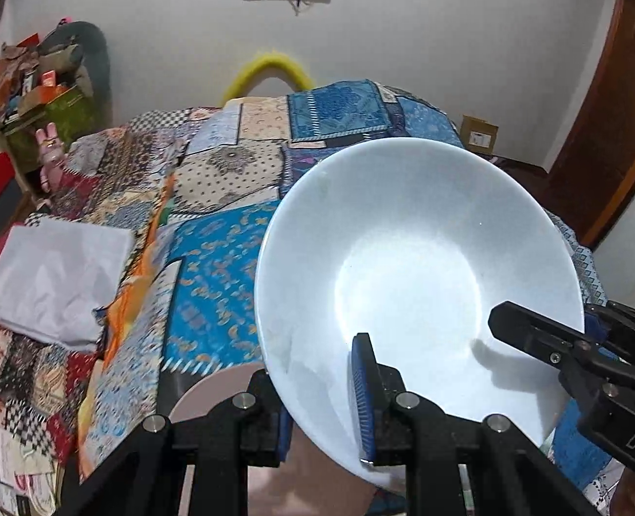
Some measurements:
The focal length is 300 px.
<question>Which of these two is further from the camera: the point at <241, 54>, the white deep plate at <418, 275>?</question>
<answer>The point at <241, 54> lies farther out.</answer>
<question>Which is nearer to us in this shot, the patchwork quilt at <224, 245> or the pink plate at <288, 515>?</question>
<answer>The pink plate, by the look of it.</answer>
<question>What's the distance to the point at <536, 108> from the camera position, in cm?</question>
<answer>Its depth is about 147.8 centimetres.</answer>
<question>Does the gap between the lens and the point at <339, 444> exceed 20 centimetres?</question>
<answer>No.</answer>
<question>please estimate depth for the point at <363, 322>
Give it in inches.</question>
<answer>Roughly 5.3 inches from the viewpoint.</answer>
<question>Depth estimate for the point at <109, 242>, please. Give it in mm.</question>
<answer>505 millimetres.</answer>
